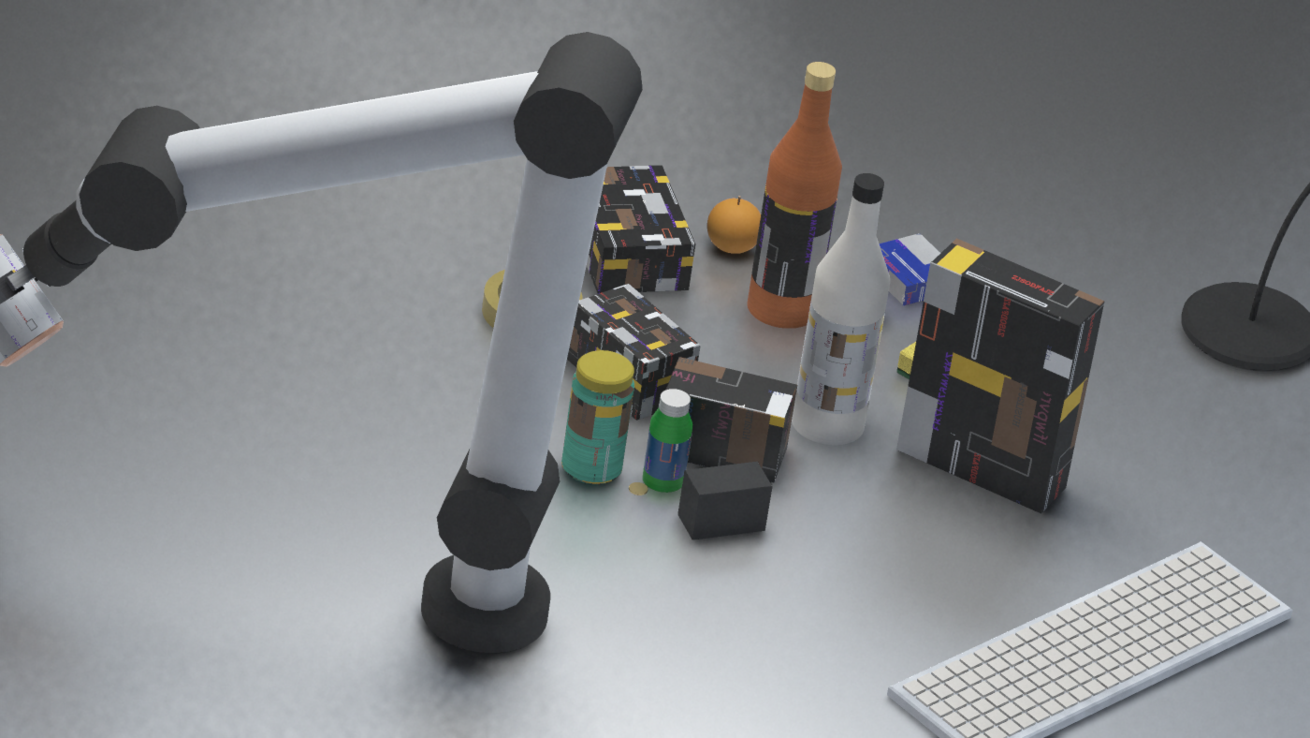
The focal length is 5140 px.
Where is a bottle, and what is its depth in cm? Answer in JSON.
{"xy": [844, 326], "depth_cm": 520.1}
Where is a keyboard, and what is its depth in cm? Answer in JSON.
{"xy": [1093, 650], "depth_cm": 503.2}
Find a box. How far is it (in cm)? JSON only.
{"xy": [640, 233], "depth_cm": 545.1}
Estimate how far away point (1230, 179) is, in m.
5.792
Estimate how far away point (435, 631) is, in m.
4.950
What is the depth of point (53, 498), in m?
5.059
